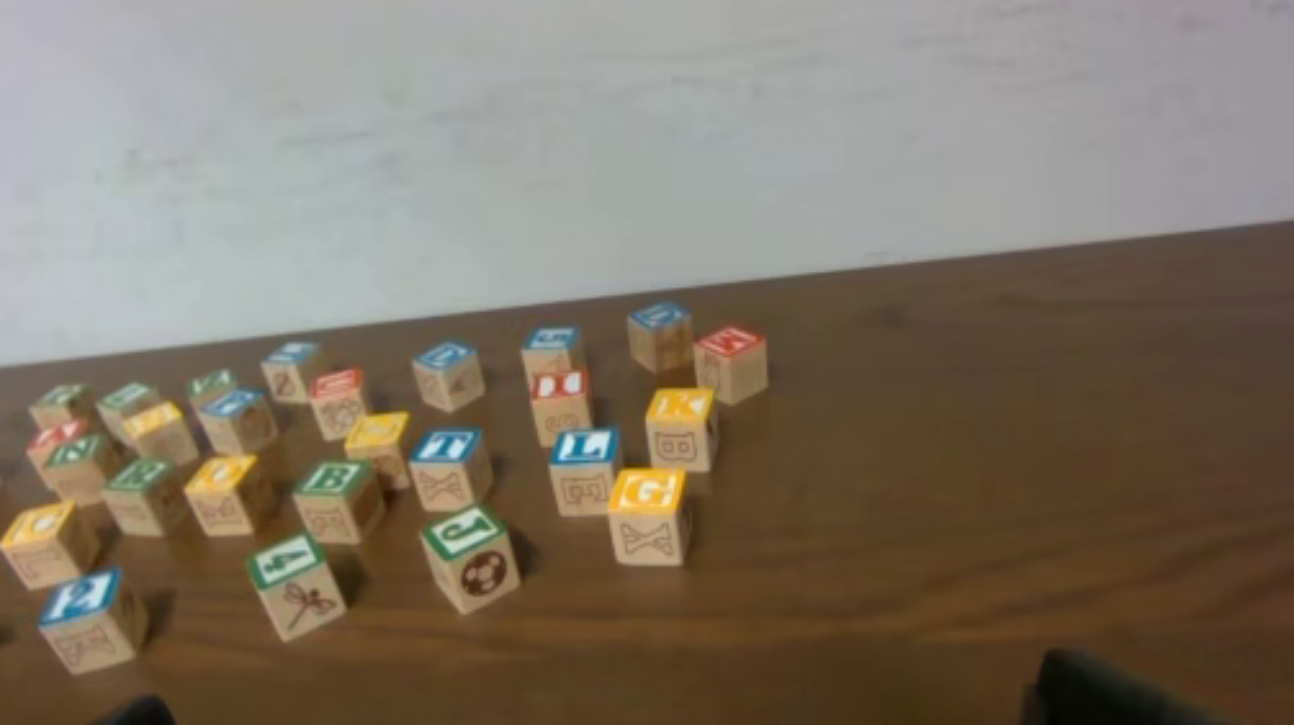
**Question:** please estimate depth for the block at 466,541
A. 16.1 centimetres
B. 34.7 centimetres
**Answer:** B

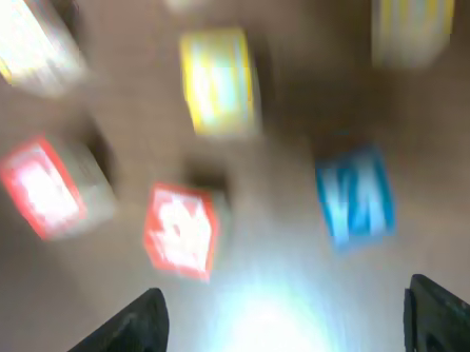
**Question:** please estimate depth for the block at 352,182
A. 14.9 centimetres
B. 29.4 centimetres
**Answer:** A

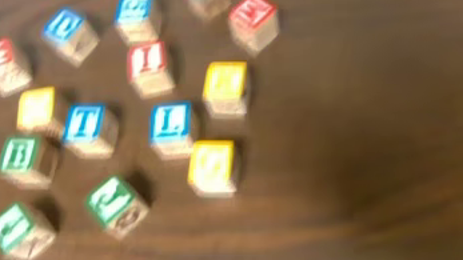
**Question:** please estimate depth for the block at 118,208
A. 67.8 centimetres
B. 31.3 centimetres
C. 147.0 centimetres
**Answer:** B

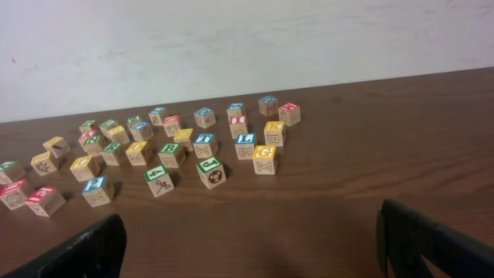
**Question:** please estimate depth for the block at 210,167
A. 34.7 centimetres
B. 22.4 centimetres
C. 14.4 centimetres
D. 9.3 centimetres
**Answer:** A

